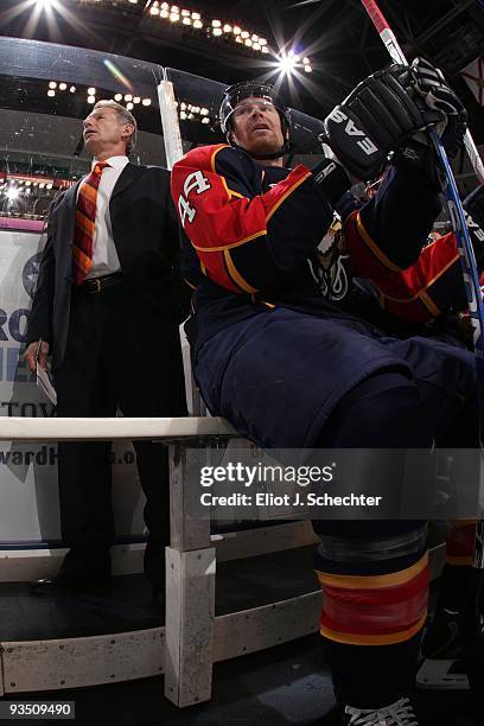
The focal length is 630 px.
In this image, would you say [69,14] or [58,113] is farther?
[69,14]

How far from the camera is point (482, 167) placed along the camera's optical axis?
1640mm

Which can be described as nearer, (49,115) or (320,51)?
(49,115)

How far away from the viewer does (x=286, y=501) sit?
1.33 m

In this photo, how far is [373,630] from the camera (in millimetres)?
934

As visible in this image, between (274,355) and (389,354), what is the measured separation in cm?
18

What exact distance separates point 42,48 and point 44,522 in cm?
185

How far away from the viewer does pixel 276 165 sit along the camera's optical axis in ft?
4.83

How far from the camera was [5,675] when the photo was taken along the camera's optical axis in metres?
1.33

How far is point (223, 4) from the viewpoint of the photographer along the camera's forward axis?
718cm

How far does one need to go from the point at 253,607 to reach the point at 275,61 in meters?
7.36

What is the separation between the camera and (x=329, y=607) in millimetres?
979

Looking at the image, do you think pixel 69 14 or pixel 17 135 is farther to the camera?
pixel 69 14

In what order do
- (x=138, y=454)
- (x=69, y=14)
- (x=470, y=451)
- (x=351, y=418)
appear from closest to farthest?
1. (x=351, y=418)
2. (x=470, y=451)
3. (x=138, y=454)
4. (x=69, y=14)

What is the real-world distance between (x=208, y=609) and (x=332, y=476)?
21.3 inches

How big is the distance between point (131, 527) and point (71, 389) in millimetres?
522

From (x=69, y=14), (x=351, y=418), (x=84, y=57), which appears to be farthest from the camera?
(x=69, y=14)

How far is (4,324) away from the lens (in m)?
2.08

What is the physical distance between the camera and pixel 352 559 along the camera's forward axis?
94 cm

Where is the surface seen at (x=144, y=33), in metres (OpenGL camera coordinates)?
(-1.06, 3.57, -6.88)

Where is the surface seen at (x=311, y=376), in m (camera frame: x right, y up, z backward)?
(0.11, -0.02, -0.98)

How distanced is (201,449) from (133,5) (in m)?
6.79

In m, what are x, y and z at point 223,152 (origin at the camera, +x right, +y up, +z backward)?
(-0.04, 0.42, -1.27)
